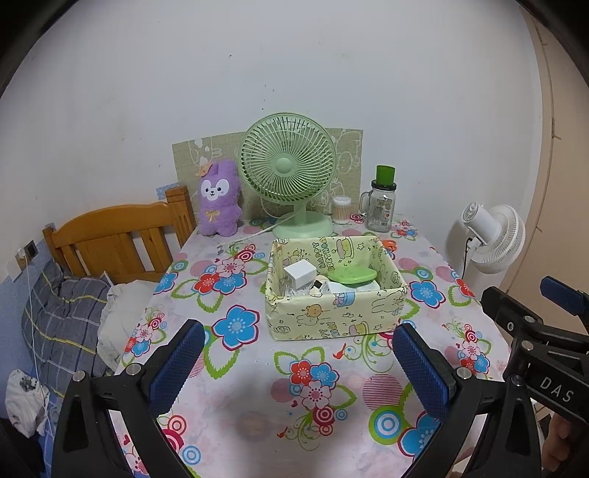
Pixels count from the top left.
### I need the actual distance from the white cube at (x=300, y=274) to the green lid at (x=352, y=275), not the on-screen one.
8.6 cm.

### Estimate the true distance between point (x=318, y=67) and point (x=282, y=164).
37.3 cm.

### Is the white cube at (x=300, y=274) nearer to the camera than point (x=255, y=237), or the other way round?
The white cube at (x=300, y=274).

### Which of the two, the green lid at (x=352, y=275) or point (x=282, y=164), is further from the camera?
Point (x=282, y=164).

### Which is nearer to us in this shot, point (x=355, y=105) or point (x=257, y=310)?
Point (x=257, y=310).

### Could you estimate how far point (x=318, y=67) is from the camera?
48.1 cm.

### Give me the depth of point (x=130, y=157).
56.8 cm.

### Give the 3D distance separating point (x=255, y=237) and point (x=257, y=310).
27.8 cm.

